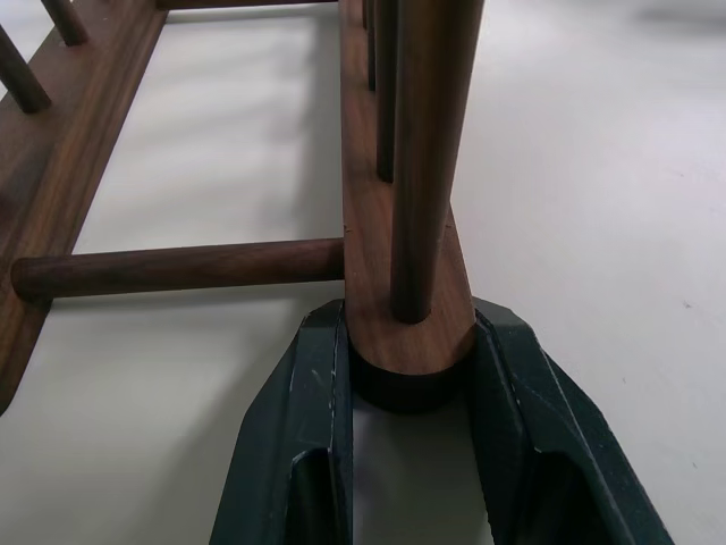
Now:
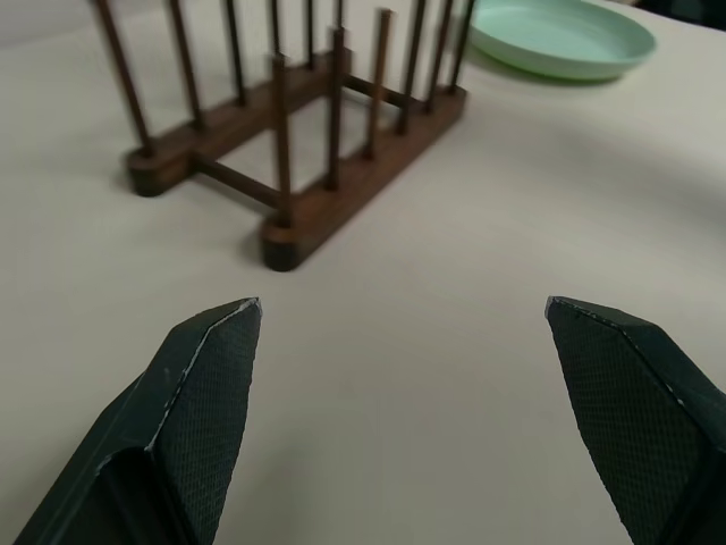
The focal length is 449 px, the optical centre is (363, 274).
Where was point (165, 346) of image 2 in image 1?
on the gripper
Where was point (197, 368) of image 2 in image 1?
on the gripper
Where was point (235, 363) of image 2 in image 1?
on the gripper
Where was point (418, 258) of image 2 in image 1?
hidden
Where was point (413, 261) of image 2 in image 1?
hidden
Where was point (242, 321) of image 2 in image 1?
on the gripper
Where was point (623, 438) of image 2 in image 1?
on the gripper
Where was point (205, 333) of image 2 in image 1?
on the gripper
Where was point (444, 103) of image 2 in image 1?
out of view
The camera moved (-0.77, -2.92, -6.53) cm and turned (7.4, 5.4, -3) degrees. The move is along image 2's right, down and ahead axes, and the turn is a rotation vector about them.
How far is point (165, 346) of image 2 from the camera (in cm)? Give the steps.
Same point in image 1: it moves with the camera, so can't triangulate
Depth ≈ 7.3 cm
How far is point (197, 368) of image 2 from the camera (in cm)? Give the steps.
Same point in image 1: it moves with the camera, so can't triangulate
Depth ≈ 7.0 cm
